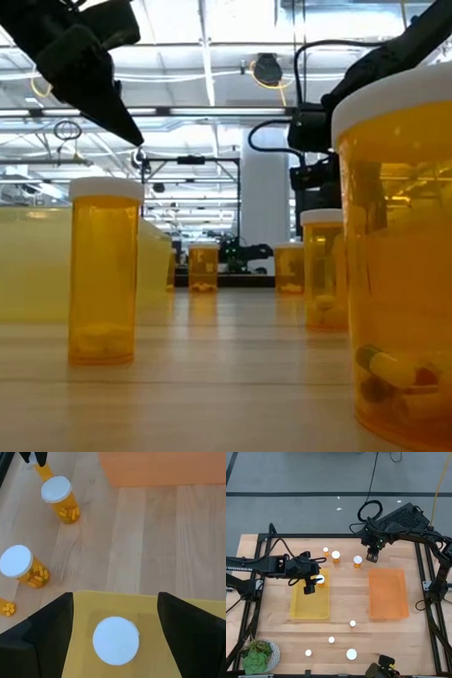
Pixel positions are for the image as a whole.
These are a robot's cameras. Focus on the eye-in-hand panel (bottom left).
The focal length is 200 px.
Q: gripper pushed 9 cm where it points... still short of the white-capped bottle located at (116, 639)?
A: Nope.
